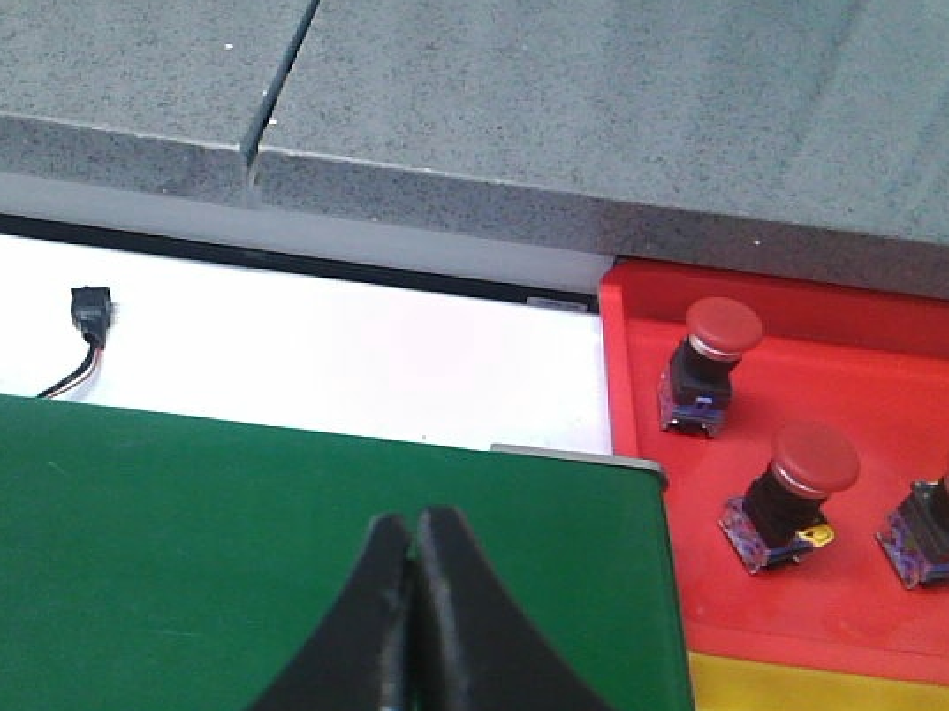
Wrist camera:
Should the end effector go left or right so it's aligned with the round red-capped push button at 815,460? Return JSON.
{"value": "right"}
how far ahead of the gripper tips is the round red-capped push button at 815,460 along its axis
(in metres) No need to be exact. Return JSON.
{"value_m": 0.24}
